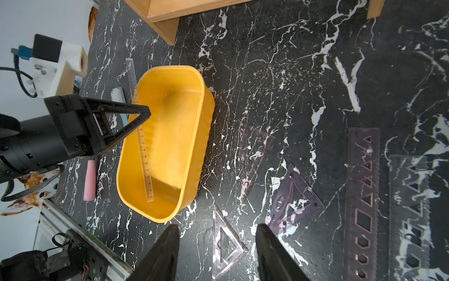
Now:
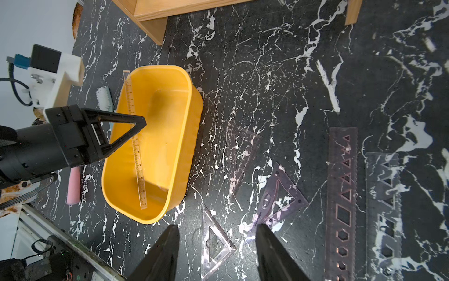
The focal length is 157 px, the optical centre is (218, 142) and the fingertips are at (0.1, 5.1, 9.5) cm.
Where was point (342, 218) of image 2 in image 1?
[362, 224]
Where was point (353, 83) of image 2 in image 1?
[375, 80]
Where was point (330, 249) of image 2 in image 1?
[348, 256]
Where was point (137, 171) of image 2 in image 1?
[145, 169]
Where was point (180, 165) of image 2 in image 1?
[193, 165]
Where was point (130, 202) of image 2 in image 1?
[142, 200]
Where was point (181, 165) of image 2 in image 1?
[193, 165]
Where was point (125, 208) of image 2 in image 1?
[138, 206]
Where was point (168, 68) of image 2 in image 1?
[180, 68]
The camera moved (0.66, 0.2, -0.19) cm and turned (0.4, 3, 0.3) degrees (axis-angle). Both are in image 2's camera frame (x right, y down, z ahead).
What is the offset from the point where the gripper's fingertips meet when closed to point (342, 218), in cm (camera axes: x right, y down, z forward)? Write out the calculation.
Same point in image 1: (362, 224)
Lens distortion: small
With the camera's turn undone = (362, 224) rotated by (-0.4, -3, -0.3) degrees = (348, 221)
Shift in x = 348 - 342 = 6 px, too small to triangulate
Depth by eye ≈ 20.4 cm
Right of the camera ≈ 16.2 cm
Down from the camera ≈ 9.2 cm
Offset = (right, down, depth) - fingertips = (16.2, 9.2, 20.4) - (0.1, 5.1, 9.5) = (16.1, 4.1, 10.9) cm
Is that point where the fingertips would close? no
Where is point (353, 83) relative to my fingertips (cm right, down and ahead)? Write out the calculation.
Same point in image 1: (375, 80)
Lens distortion: small
With the camera's turn undone = (375, 80) rotated by (-0.4, -3, -0.3) degrees = (359, 83)
Shift in x = 359 - 353 = 6 px, too small to triangulate
Depth by eye ≈ 21.9 cm
Right of the camera ≈ 18.9 cm
Down from the camera ≈ -7.7 cm
Offset = (right, down, depth) - fingertips = (18.9, -7.7, 21.9) - (0.1, 5.1, 9.5) = (18.8, -12.8, 12.4) cm
Is that point where the fingertips would close? no
